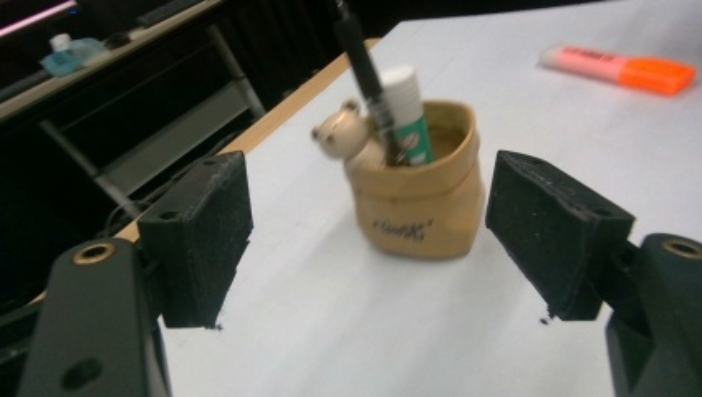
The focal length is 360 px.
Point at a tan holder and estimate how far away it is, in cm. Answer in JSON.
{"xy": [419, 202], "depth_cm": 19.1}
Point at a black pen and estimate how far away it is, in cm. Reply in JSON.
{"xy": [350, 35], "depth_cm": 16.8}
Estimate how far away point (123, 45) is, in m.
1.094
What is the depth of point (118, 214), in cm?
150.0
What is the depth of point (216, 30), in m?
1.558
